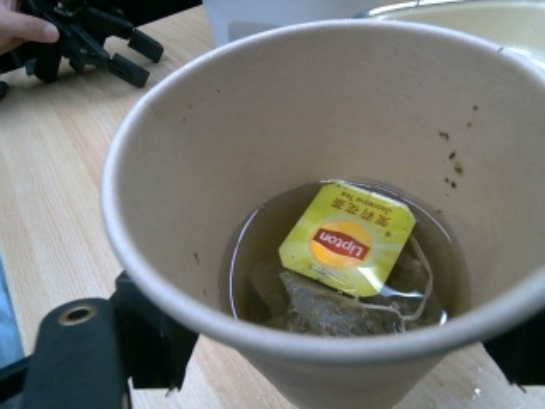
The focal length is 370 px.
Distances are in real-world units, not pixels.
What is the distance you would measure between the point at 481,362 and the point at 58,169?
1.215 ft

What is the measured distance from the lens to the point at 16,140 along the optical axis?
0.399 metres

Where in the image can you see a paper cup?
(361, 212)

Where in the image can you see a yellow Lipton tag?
(348, 239)

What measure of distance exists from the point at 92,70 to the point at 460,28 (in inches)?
17.55

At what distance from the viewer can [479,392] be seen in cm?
18.3

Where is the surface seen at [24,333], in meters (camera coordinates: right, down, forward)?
(-0.158, 0.082, 0.245)

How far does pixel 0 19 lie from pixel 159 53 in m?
0.156

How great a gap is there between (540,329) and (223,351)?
18.2 cm

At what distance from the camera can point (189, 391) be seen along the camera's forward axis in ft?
0.675

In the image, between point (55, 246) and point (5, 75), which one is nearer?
point (55, 246)

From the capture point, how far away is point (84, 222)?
304mm

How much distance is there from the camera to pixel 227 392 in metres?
0.202

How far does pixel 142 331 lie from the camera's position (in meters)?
0.072

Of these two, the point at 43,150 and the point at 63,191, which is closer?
the point at 63,191

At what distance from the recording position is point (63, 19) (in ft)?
1.310

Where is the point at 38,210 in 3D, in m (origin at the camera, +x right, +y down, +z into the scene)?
(-0.196, 0.005, 0.322)

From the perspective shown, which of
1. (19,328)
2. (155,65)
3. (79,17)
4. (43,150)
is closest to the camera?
(19,328)

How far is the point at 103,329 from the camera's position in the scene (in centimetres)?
6.2
